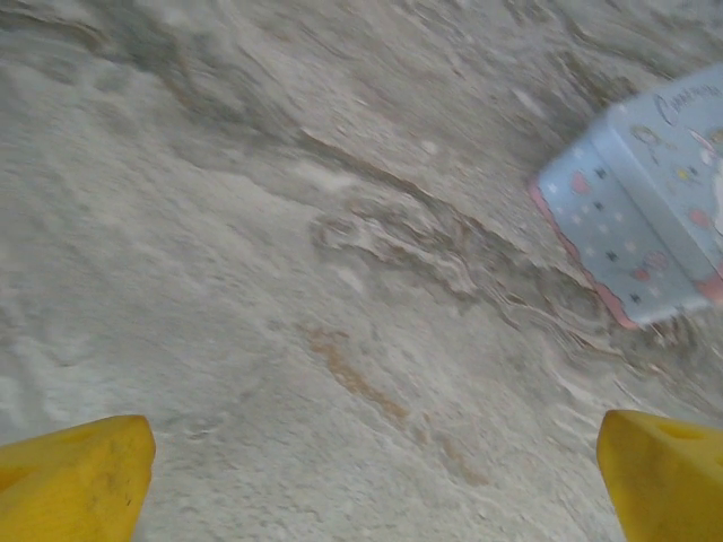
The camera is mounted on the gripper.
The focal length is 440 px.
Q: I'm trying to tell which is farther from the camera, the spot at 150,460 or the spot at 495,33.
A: the spot at 495,33
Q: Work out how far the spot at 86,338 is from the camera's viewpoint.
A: 0.189 metres
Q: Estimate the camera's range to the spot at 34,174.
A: 0.206 metres
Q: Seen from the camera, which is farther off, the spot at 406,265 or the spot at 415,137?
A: the spot at 415,137
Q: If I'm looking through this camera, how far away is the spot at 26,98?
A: 0.219 metres
